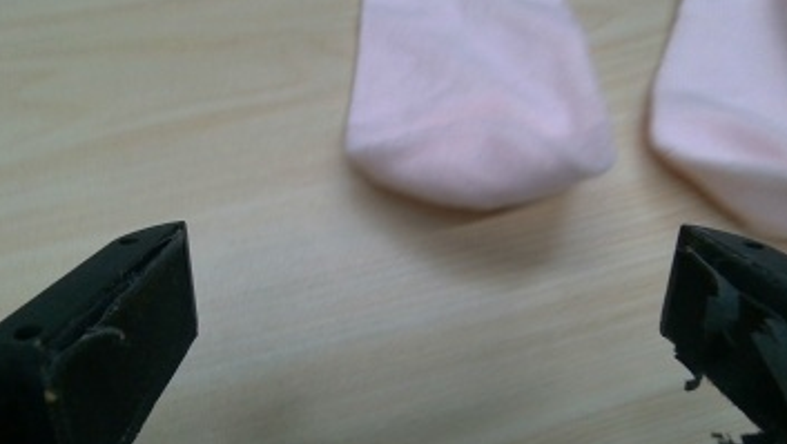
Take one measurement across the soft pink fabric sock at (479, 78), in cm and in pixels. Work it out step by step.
Actual size ≈ 7.8 cm
Opposite edges: (357, 78), (594, 78)
Size in the image = 594 - 357 = 237 px
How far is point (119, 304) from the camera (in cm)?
6.6
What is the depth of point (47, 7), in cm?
18.7
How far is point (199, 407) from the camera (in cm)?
11.6
